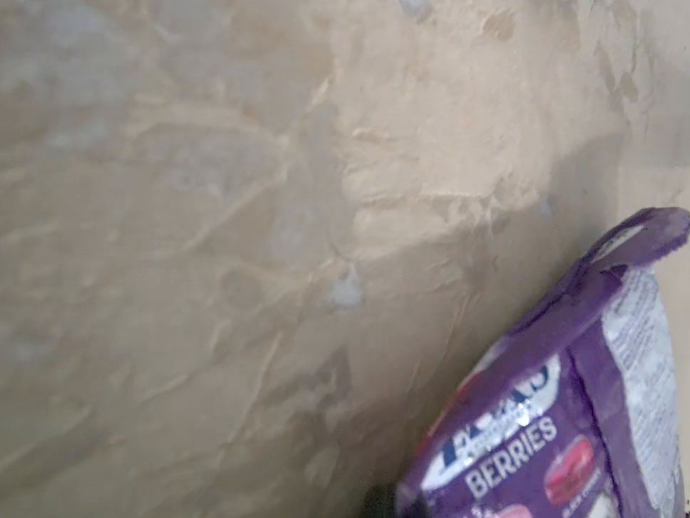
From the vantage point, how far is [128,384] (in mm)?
66

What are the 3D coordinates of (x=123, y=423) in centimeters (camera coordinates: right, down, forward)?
(-2.8, 2.0, 6.6)

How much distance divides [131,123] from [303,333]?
4.0 centimetres

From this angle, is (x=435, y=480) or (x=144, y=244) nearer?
(x=144, y=244)

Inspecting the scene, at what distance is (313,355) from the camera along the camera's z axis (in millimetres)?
85

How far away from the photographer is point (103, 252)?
0.06 meters

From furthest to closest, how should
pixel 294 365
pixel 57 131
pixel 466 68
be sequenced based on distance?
pixel 466 68 > pixel 294 365 > pixel 57 131

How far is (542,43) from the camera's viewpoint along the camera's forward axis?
12.4 cm

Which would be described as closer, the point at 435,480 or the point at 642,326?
the point at 435,480

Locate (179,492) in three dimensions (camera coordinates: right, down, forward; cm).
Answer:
(-2.3, 3.1, 7.2)

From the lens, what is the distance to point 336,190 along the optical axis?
0.277ft

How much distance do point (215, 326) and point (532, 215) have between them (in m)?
0.09

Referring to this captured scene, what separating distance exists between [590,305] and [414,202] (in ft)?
0.17

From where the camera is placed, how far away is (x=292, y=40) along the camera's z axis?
7.6cm

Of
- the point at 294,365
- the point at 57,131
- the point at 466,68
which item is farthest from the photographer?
the point at 466,68

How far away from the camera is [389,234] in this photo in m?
0.09

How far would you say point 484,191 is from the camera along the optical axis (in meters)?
0.11

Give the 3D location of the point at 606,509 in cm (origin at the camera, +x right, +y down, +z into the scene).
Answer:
(6.4, 5.7, 11.2)

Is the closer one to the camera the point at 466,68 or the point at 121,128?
the point at 121,128

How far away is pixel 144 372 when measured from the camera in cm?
6.7

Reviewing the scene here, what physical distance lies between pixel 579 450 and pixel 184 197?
0.324 feet

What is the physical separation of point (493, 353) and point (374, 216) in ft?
0.14

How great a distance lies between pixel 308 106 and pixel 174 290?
3.4 cm
